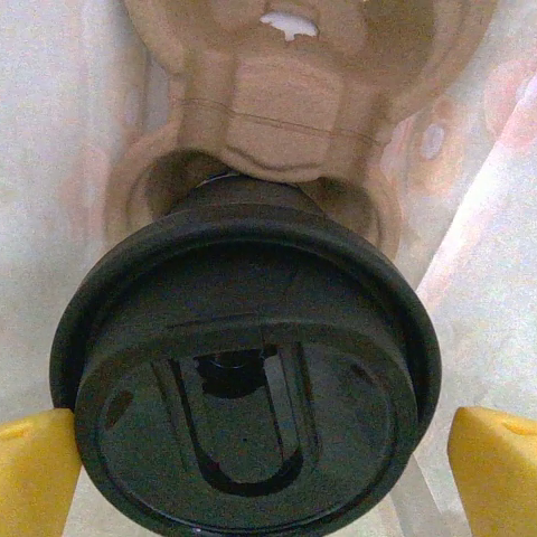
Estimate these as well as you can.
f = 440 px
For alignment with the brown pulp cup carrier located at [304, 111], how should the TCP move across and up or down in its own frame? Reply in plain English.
To center the brown pulp cup carrier located at [304, 111] on the tool axis, the gripper moves 1.3 centimeters to the right and 5.7 centimeters up.
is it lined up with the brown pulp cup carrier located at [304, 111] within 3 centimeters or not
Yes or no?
No
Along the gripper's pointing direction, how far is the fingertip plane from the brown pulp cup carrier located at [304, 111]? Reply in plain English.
The approach-axis offset between the TCP and the brown pulp cup carrier located at [304, 111] is 7.6 centimeters.
